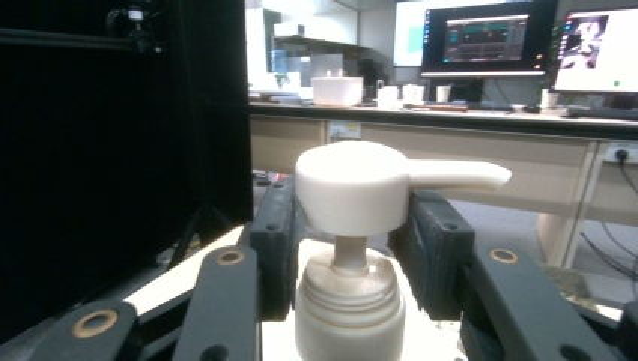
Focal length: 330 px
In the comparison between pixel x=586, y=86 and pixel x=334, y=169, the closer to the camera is pixel x=334, y=169.
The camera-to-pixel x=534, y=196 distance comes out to 1.4 metres.
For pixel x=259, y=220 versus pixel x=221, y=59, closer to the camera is pixel x=259, y=220.
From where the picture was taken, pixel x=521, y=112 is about 1.5 metres away.
